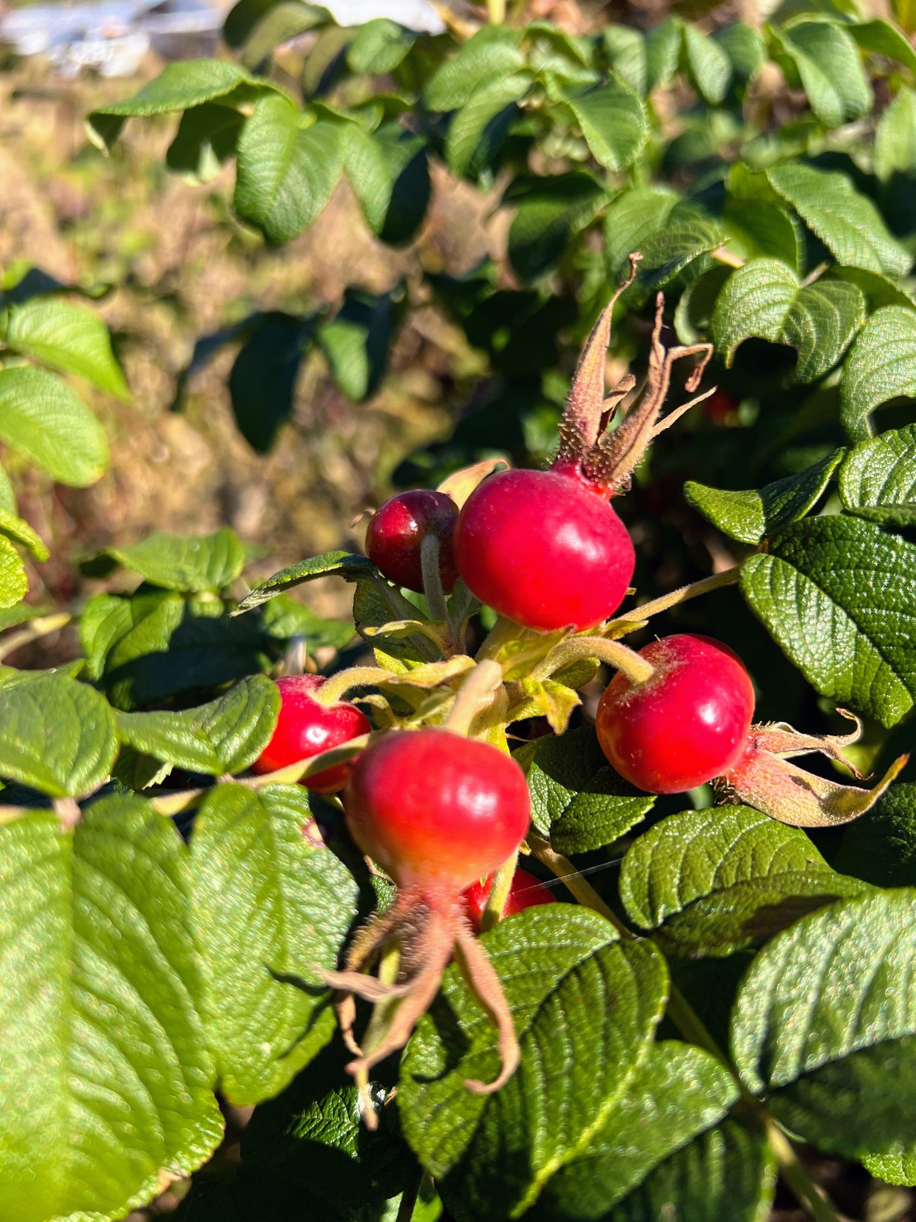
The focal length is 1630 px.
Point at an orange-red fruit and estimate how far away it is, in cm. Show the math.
Pixel: (436, 809)
Edges: (346, 792), (527, 826)
Apparent size = sqrt((527 - 346)**2 + (826 - 792)**2) = 184 px
Physical size ~ 2.3 cm
Distance = focal length * physical size / apparent size = 1630 * 2.3 / 184 = 20.4 cm
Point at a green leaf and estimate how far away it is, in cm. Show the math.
Pixel: (264, 934)
Edges: (262, 789), (266, 1098)
Apparent size = sqrt((266 - 262)**2 + (1098 - 789)**2) = 309 px
Physical size ~ 4.1 cm
Distance = focal length * physical size / apparent size = 1630 * 4.1 / 309 = 21.6 cm
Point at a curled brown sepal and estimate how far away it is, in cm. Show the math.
Pixel: (416, 981)
Edges: (364, 1118), (447, 901)
Apparent size = sqrt((447 - 364)**2 + (1118 - 901)**2) = 232 px
Physical size ~ 2.9 cm
Distance = focal length * physical size / apparent size = 1630 * 2.9 / 232 = 20.4 cm
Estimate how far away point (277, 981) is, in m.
0.216
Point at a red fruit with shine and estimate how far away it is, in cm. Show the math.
Pixel: (544, 550)
Edges: (463, 508), (625, 591)
Apparent size = sqrt((625 - 463)**2 + (591 - 508)**2) = 182 px
Physical size ~ 2.5 cm
Distance = focal length * physical size / apparent size = 1630 * 2.5 / 182 = 22.4 cm
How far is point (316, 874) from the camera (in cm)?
22.6
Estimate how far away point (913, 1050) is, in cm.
20.2
